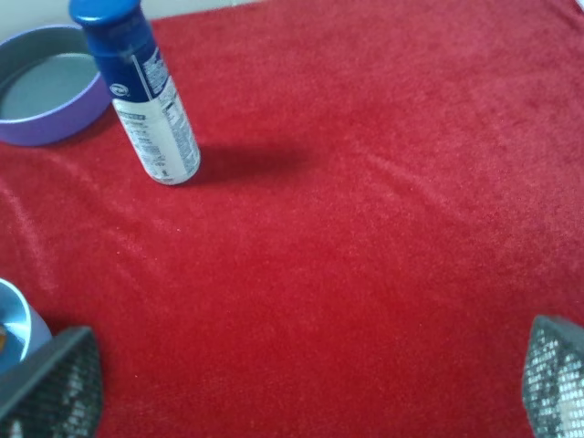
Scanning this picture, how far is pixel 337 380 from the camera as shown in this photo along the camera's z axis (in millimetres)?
378

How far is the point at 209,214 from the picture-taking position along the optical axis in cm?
47.2

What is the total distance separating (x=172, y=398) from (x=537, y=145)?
36.0 cm

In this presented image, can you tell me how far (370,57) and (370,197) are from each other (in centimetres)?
17.9

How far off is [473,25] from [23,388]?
1.923ft

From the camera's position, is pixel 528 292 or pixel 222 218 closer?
pixel 528 292

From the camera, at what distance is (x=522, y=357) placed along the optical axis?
0.374 metres

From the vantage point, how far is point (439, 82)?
0.533 m

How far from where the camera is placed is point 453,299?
0.403 meters

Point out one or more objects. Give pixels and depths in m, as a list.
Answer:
- blue-capped bottle [141,92]: 0.406 m
- bowl [15,318]: 0.421 m

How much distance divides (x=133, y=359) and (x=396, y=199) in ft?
0.793

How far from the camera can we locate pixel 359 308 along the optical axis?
40.7 cm

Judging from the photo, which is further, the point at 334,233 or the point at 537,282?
the point at 334,233

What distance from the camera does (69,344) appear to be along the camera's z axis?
11.0cm

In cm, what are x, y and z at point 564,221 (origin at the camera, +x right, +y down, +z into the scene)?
(21.2, -0.1, 43.0)

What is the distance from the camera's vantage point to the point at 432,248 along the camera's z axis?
16.90 inches

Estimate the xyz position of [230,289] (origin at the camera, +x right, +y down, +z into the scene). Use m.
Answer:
(-0.046, 0.053, 0.428)
